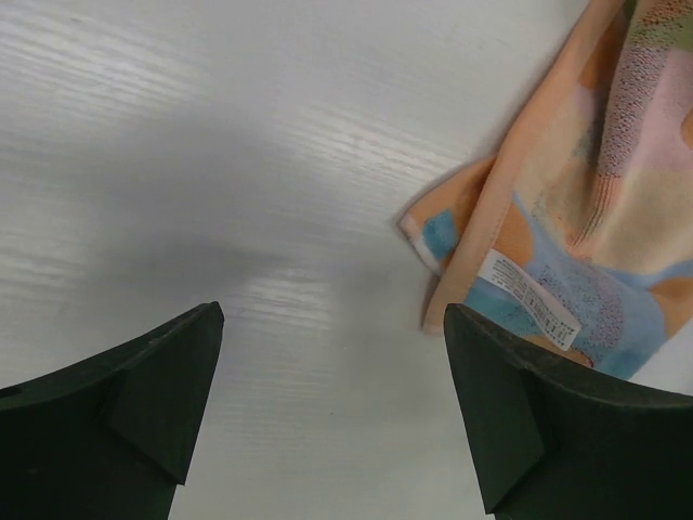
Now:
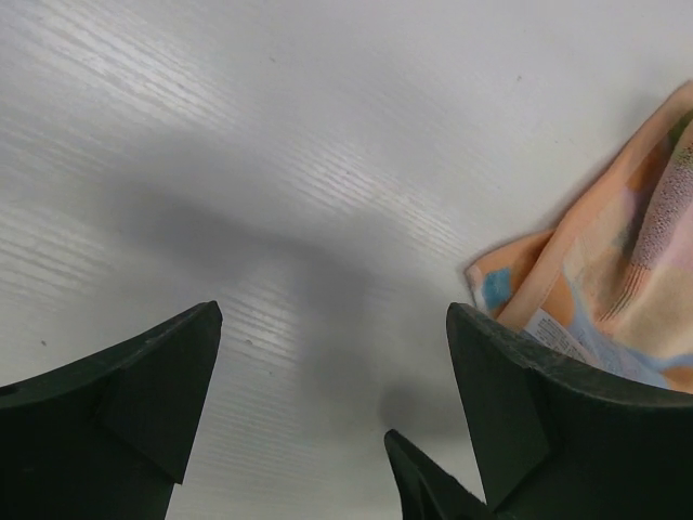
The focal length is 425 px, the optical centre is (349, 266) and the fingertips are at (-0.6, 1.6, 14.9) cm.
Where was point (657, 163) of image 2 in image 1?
[613, 46]
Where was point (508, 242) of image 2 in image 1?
[443, 180]
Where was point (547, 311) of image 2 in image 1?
[500, 251]
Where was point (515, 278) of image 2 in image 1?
[460, 220]
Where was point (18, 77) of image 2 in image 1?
out of view
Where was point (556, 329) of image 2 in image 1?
[512, 270]
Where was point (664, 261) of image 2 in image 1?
[635, 164]
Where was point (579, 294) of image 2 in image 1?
[543, 220]
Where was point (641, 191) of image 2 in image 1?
[598, 85]
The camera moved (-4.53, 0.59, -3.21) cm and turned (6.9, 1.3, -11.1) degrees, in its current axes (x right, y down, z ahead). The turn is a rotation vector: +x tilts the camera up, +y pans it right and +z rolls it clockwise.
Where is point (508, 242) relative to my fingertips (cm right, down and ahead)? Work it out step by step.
Same point in image 1: (443, 180)
Lens distortion: small
Corrected for the turn = (443, 180) rotated by (-6.9, -1.3, 11.1) degrees = (441, 251)
Disparity in x = 441 - 508 = -67 px
Pixels from centre = 441 - 349 = 92 px
Depth = (focal length * move right - pixels from centre * move ahead) / disparity = (425 * (-4.53) - 92 * (-3.21)) / (-67) = (-1925.25 - (-295.32)) / (-67) = -1629.93 / (-67) = 24.3 cm
Right of the camera = (x - centre x) * depth / focal length = (508 - 349) * 24.3 / 425 = 9.1 cm
Down from the camera = (y - centre y) * depth / focal length = (242 - 266) * 24.3 / 425 = -1.4 cm
From the fingertips = (right, down, depth) - fingertips = (9.1, -1.4, 24.3) - (-0.6, 1.6, 14.9) = (9.7, -3.0, 9.4) cm
Between the fingers? no
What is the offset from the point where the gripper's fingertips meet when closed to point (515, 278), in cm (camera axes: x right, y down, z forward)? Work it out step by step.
Same point in image 1: (460, 220)
Lens distortion: small
Corrected for the turn = (460, 220) rotated by (-6.9, -1.3, 11.1) degrees = (451, 292)
Disparity in x = 451 - 515 = -64 px
Pixels from centre = 451 - 349 = 102 px
Depth = (focal length * move right - pixels from centre * move ahead) / disparity = (425 * (-4.53) - 102 * (-3.21)) / (-64) = (-1925.25 - (-327.42)) / (-64) = -1597.83 / (-64) = 25.0 cm
Right of the camera = (x - centre x) * depth / focal length = (515 - 349) * 25.0 / 425 = 9.8 cm
Down from the camera = (y - centre y) * depth / focal length = (278 - 266) * 25.0 / 425 = 0.7 cm
From the fingertips = (right, down, depth) - fingertips = (9.8, 0.7, 25.0) - (-0.6, 1.6, 14.9) = (10.4, -0.9, 10.1) cm
Between the fingers? no
